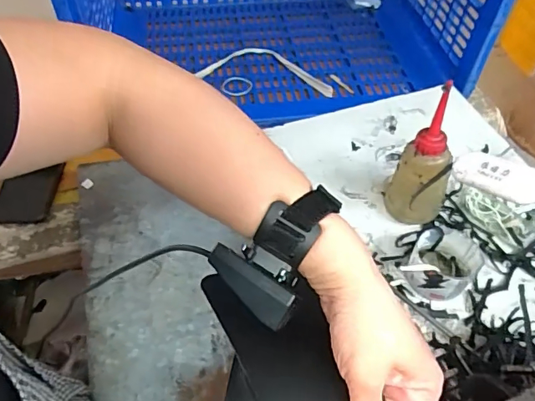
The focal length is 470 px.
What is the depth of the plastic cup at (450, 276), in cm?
52.1
